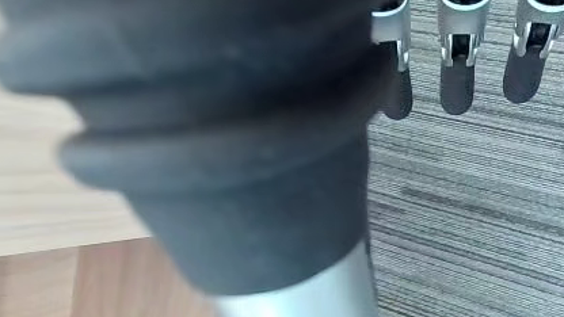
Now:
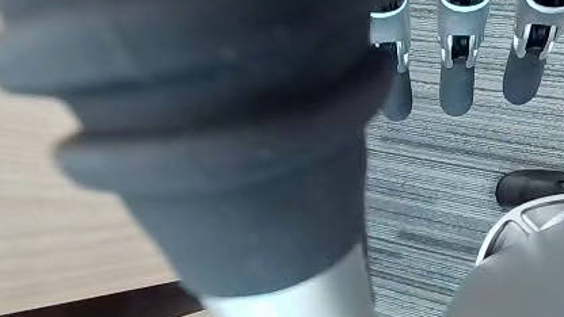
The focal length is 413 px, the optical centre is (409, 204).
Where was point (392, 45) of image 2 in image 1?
on the gripper
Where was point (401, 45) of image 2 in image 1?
on the gripper
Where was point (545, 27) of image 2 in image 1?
on the gripper
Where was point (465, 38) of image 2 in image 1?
on the gripper
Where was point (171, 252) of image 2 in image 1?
on the gripper
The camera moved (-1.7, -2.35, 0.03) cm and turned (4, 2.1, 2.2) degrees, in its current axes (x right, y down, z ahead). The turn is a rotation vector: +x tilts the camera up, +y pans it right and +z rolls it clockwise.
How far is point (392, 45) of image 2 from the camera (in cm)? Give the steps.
In image 1: it moves with the camera, so can't triangulate
Estimated depth ≈ 15.4 cm
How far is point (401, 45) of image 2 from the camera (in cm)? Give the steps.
In image 1: it moves with the camera, so can't triangulate
Estimated depth ≈ 16.2 cm
